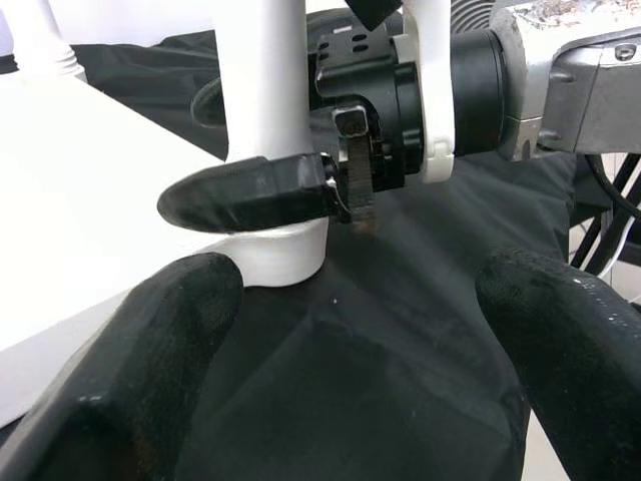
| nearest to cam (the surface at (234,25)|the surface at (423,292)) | The surface at (234,25). |
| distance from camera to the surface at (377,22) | 13.3 cm. |
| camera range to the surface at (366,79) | 13.9 cm. |
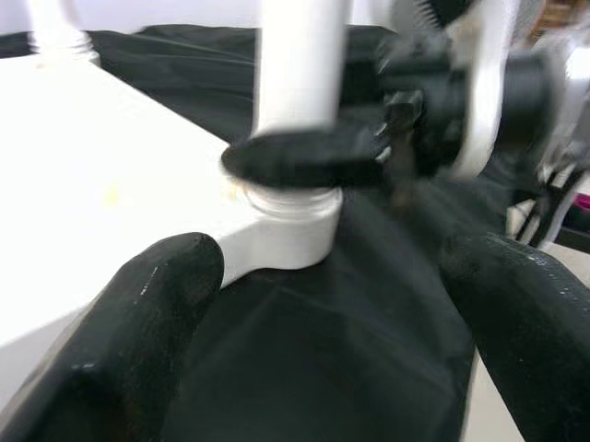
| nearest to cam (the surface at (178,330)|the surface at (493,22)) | The surface at (178,330). |
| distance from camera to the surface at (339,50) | 15.2 cm. |
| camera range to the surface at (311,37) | 14.8 cm. |
